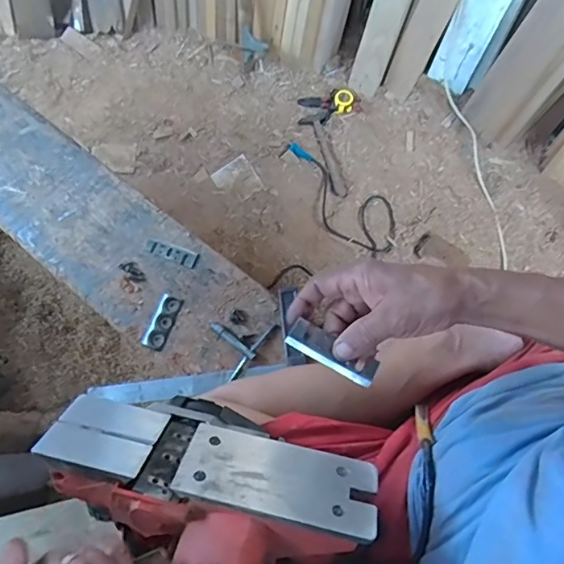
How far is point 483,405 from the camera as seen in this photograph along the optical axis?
51.3 cm

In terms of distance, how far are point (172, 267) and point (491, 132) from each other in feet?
3.867

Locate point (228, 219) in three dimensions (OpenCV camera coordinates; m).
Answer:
(-0.159, -0.185, 1.455)

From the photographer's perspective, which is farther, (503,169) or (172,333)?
(503,169)

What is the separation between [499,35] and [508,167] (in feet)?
1.157

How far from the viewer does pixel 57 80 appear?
5.157ft

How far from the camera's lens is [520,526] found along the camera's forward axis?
34.6 cm

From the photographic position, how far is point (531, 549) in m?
0.330

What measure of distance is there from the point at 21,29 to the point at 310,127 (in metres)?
1.002

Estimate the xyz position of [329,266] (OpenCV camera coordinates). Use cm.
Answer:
(13.1, -4.4, 136.4)

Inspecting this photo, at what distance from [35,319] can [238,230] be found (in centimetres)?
58.4

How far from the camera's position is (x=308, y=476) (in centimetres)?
41.8

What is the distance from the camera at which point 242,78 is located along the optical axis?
61.08 inches

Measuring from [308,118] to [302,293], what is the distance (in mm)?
1143

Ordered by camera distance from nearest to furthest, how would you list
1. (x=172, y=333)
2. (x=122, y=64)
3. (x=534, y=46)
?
(x=172, y=333)
(x=534, y=46)
(x=122, y=64)

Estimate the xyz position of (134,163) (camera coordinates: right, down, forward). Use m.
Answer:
(-0.449, -0.363, 1.498)

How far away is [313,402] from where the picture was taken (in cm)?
57.1

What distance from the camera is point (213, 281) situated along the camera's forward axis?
707 millimetres

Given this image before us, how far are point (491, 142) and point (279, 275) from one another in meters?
0.733

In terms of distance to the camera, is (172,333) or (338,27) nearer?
(172,333)

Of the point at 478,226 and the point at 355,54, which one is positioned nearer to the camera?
the point at 478,226

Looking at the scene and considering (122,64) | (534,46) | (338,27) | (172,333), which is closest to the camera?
(172,333)

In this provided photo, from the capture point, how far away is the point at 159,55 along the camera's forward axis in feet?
5.325
